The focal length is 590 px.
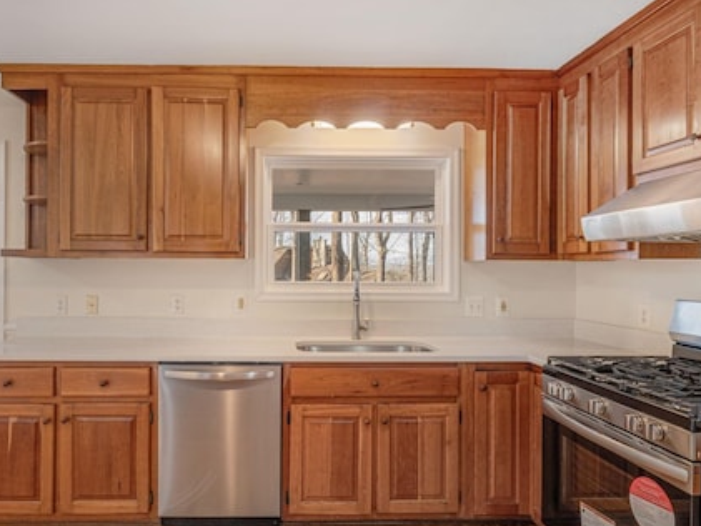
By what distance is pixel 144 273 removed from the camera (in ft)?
11.1

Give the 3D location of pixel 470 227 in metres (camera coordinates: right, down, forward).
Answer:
(0.69, -0.21, 3.58)

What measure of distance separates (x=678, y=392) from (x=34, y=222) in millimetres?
3092

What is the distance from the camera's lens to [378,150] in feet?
11.7

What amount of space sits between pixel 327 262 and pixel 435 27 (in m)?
1.44

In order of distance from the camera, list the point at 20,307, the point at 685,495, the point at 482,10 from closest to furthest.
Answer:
the point at 685,495, the point at 482,10, the point at 20,307

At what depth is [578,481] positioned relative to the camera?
7.63ft

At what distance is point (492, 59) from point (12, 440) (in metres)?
3.05

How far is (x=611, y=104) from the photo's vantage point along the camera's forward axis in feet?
9.48

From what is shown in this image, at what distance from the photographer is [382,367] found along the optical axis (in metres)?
2.89

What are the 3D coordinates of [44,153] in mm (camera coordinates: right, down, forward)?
(-1683, -601, 3112)

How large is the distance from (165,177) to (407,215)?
145cm

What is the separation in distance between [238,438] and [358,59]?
6.53 feet

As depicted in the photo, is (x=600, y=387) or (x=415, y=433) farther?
(x=415, y=433)

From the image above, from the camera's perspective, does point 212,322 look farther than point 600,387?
Yes

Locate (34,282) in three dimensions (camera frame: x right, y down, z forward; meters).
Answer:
(-1.86, 0.11, 3.31)

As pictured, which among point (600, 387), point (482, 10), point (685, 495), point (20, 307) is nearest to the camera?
point (685, 495)

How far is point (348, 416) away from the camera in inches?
113

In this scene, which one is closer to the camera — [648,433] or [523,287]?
[648,433]

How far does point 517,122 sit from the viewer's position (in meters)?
3.36

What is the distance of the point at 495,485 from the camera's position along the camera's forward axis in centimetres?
298

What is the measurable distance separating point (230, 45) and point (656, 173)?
77.1 inches

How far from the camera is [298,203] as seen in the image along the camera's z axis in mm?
3553
